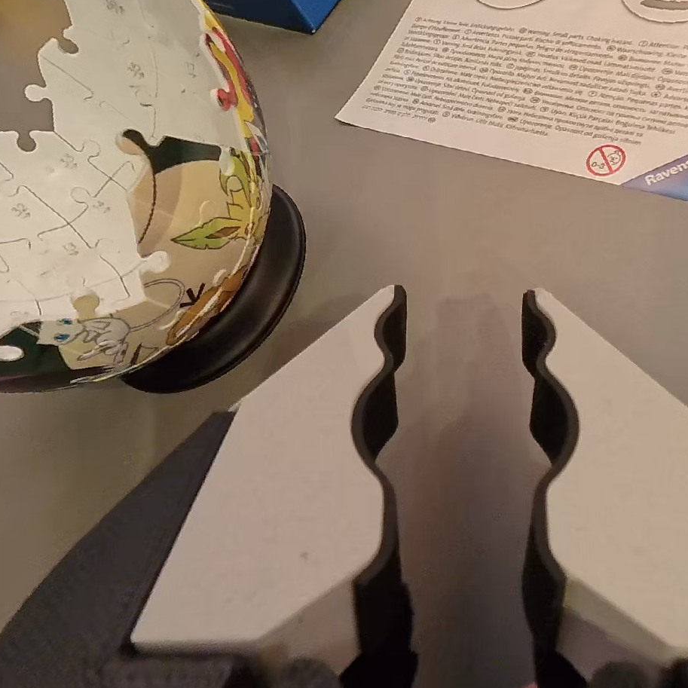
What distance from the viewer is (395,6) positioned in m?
0.259

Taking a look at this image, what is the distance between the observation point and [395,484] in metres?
0.171

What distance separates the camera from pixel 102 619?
0.232ft

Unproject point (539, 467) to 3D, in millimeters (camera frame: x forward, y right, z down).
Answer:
(151, 53, 32)

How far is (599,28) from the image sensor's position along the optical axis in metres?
0.201

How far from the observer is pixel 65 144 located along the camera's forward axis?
0.802 ft

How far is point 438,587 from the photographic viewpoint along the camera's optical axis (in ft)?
0.502

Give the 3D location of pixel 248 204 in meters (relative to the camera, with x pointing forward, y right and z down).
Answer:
(0.178, -0.023, -0.039)

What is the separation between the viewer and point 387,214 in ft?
0.702

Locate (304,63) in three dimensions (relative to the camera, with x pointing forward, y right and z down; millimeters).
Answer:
(273, -13, -121)

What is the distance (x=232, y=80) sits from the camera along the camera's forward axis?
0.171 metres

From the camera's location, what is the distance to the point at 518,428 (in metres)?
0.158
